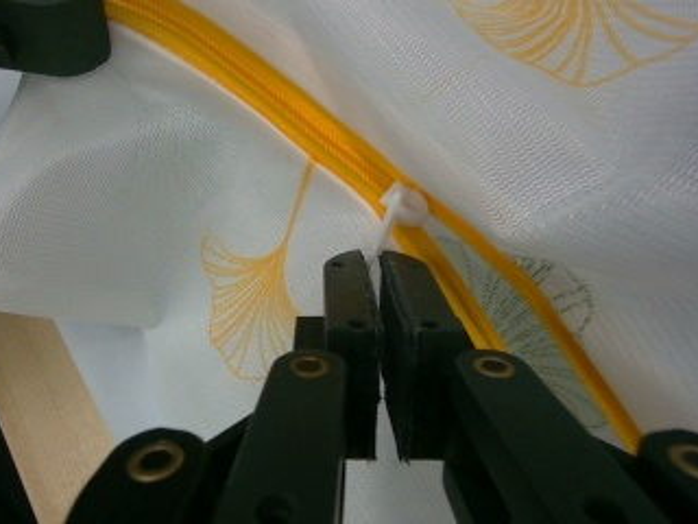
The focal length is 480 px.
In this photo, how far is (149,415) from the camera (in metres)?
0.150

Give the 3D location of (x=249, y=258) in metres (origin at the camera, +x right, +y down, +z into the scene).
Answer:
(-0.028, -0.001, 0.134)

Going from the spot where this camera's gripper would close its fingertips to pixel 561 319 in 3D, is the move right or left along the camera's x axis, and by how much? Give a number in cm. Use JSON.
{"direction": "right", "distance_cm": 4.9}

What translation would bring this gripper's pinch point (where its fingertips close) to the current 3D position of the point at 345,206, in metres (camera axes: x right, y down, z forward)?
(-0.005, -0.021, 0.013)

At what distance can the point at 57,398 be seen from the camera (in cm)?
17.6

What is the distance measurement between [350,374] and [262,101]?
8.8 cm

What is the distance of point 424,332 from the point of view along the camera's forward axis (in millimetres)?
74

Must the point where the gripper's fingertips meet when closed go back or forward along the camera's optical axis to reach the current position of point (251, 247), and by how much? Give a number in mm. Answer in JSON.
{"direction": "forward", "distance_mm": 21}

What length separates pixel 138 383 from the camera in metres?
0.154

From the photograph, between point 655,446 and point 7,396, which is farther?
point 7,396

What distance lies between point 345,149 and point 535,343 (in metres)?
0.072

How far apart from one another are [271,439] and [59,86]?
4.71 inches

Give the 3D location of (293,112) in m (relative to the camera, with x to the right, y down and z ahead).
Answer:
(-0.016, -0.042, 0.134)

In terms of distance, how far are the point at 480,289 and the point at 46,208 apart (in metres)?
0.117

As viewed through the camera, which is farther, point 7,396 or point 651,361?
point 7,396

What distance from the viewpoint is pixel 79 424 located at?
0.169m

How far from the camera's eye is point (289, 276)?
0.127 m

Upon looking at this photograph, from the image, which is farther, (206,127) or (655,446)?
(206,127)

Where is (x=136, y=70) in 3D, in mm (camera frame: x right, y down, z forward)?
(-59, -53, 128)

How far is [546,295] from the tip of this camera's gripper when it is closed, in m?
0.047

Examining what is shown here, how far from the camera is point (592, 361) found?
0.391 feet

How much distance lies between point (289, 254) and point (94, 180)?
59 mm

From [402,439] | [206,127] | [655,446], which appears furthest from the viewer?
[206,127]

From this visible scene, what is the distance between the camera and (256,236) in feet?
0.439

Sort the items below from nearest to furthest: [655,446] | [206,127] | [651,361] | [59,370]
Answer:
[655,446] < [651,361] < [206,127] < [59,370]

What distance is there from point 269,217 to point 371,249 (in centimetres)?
3.8

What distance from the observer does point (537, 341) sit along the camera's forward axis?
0.123m
